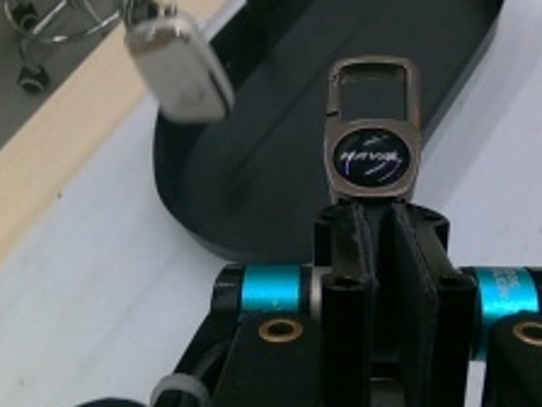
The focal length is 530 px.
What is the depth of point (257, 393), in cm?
6.0
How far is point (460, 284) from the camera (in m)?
0.081
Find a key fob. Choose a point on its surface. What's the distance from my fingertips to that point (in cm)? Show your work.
Where the fingertips would meet: pixel (369, 257), depth ≈ 11.4 cm
Key fob: pixel (168, 47), depth ≈ 24.9 cm
Forward = object depth - fingertip depth = 24.9 - 11.4 = 13.5 cm
Right of the fingertips ≈ -8.4 cm
Down from the fingertips ≈ -9.1 cm
Distance = sqrt(forward^2 + right^2 + down^2) = sqrt(13.5^2 + (-8.4)^2 + (-9.1)^2) = 18.3 cm
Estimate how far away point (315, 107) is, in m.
0.353
